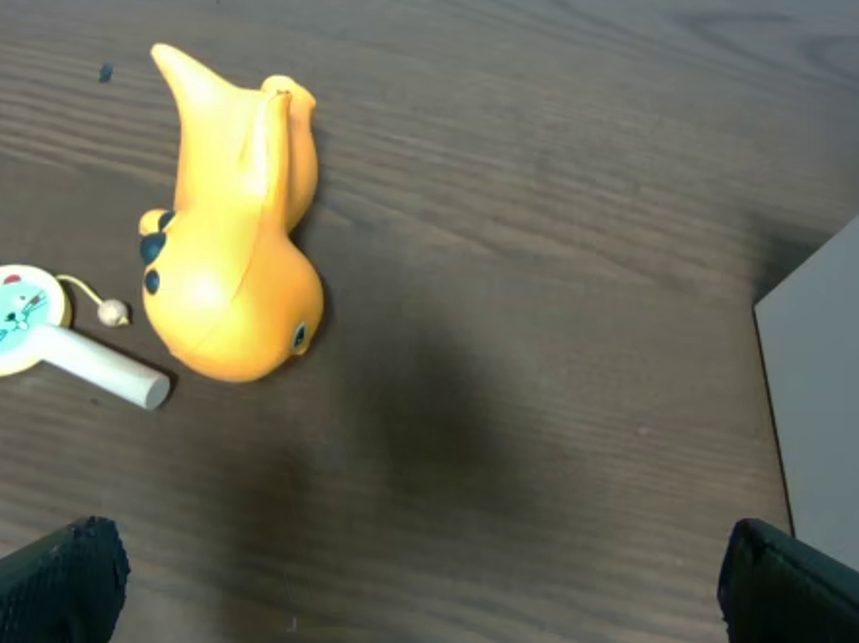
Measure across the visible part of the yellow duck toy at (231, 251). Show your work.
True size ≈ 12.2 cm
Edges: (231, 84), (231, 380)
Size in pixels = 380 - 84 = 296 px
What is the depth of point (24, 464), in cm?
24.0
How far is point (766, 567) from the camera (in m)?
0.082
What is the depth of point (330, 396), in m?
0.271
